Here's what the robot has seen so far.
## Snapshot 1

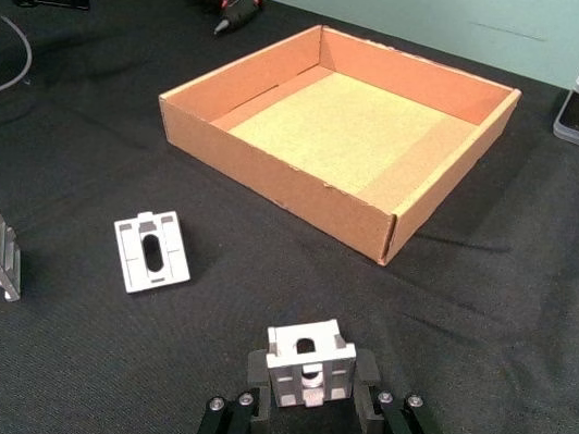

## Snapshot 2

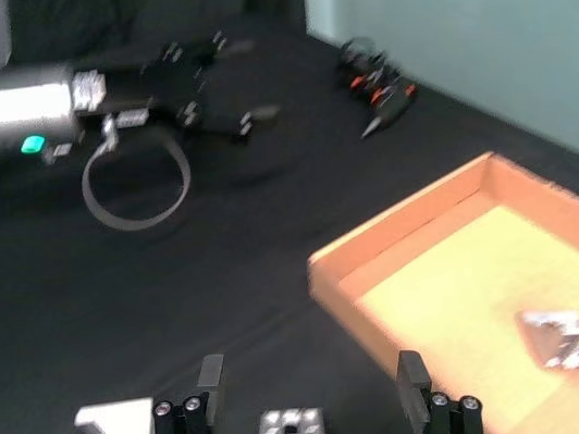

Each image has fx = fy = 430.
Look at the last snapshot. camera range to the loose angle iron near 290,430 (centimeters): 24
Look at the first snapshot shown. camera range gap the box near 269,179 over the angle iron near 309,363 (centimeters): 13
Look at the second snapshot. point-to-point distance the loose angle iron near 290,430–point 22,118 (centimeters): 28
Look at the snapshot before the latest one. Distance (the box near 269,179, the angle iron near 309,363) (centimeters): 15
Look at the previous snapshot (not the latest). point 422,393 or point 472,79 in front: point 422,393
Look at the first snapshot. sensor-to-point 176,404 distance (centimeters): 19
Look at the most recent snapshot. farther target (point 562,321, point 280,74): point 280,74
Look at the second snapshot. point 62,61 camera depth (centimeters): 76
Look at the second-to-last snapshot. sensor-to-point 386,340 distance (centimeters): 22
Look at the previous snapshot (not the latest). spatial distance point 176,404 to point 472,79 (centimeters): 33
